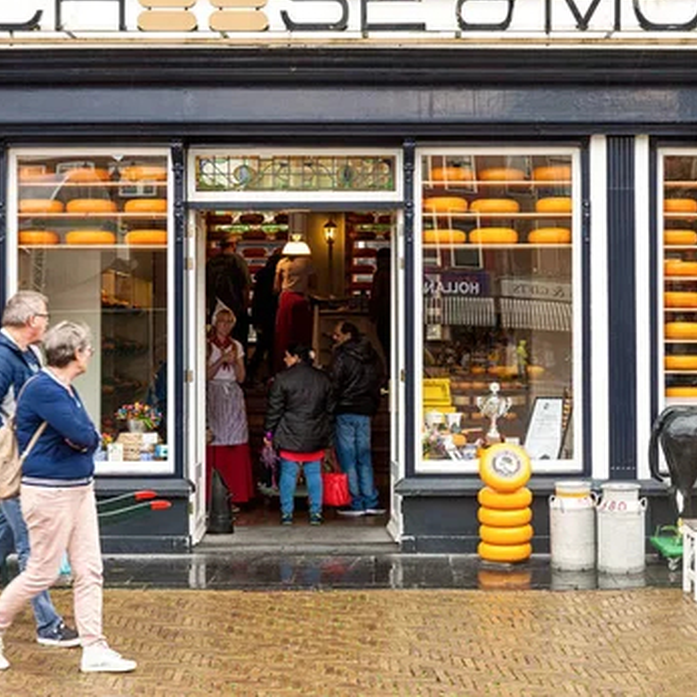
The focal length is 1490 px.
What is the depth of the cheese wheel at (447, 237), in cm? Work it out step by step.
Edges: (422, 236), (466, 236)
Actual size ≈ 35.9 cm
Size in pixels = 466 − 422 = 44 px
Distance = focal length × actual size ÷ size in pixels = 1490 × 35.9 ÷ 44 = 1215.7 cm
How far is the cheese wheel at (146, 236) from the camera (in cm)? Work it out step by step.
Edges: (125, 237), (167, 237)
Actual size ≈ 33.8 cm
Size in pixels = 167 − 125 = 42 px
Distance = focal length × actual size ÷ size in pixels = 1490 × 33.8 ÷ 42 = 1199.1 cm
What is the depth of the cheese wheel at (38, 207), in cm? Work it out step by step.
Edges: (18, 206), (64, 206)
Actual size ≈ 36.1 cm
Size in pixels = 64 − 18 = 46 px
Distance = focal length × actual size ÷ size in pixels = 1490 × 36.1 ÷ 46 = 1169.3 cm
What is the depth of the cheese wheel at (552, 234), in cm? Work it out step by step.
Edges: (528, 235), (571, 235)
Actual size ≈ 35.6 cm
Size in pixels = 571 − 528 = 43 px
Distance = focal length × actual size ÷ size in pixels = 1490 × 35.6 ÷ 43 = 1233.6 cm
